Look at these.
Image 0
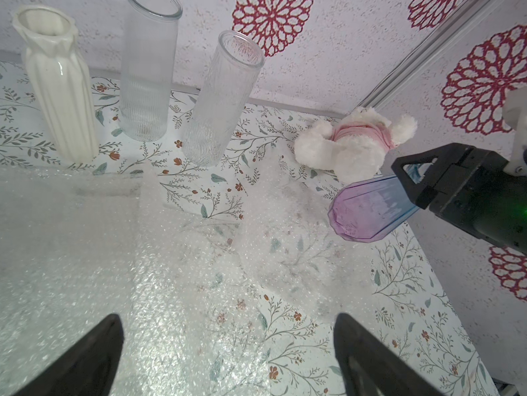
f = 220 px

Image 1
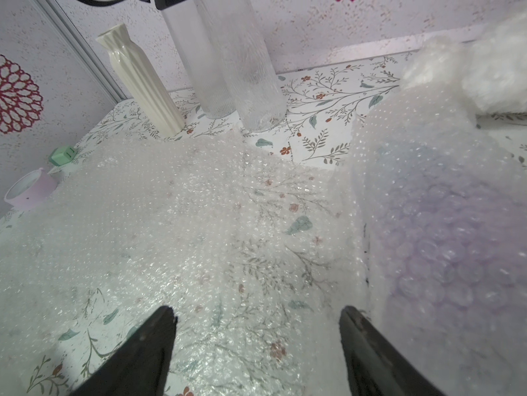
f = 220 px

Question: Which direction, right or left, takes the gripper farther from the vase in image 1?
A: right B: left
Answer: A

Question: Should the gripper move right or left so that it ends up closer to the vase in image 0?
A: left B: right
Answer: A

